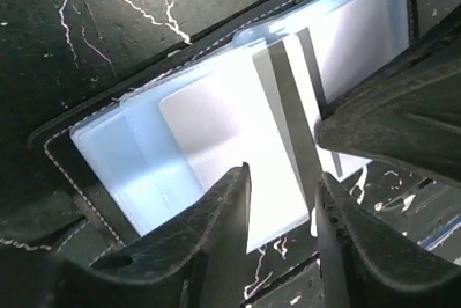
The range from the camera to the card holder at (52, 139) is 142 millimetres.
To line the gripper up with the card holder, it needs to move 72 millimetres left.
